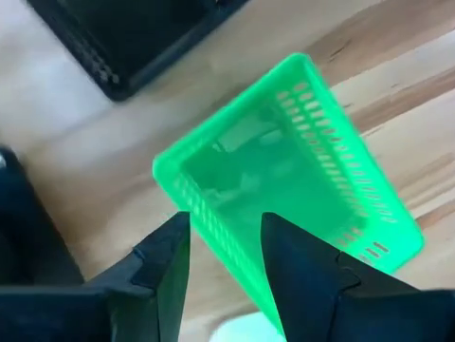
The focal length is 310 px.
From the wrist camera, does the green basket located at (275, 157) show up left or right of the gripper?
right
